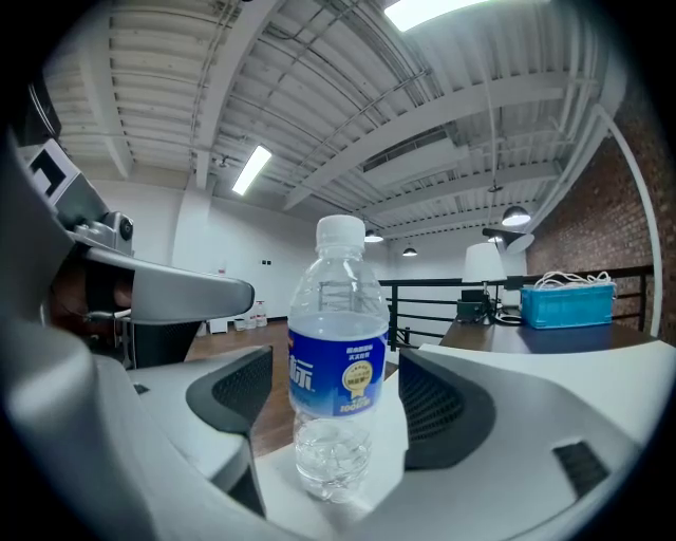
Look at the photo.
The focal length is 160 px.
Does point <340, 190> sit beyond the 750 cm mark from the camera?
No.
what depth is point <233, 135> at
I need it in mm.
About 1553 mm.
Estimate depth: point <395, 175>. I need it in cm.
About 214 cm.
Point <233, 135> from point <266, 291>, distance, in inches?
About 110 in.
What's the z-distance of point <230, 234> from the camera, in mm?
About 2707 mm.
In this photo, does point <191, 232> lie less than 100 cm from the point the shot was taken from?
No.
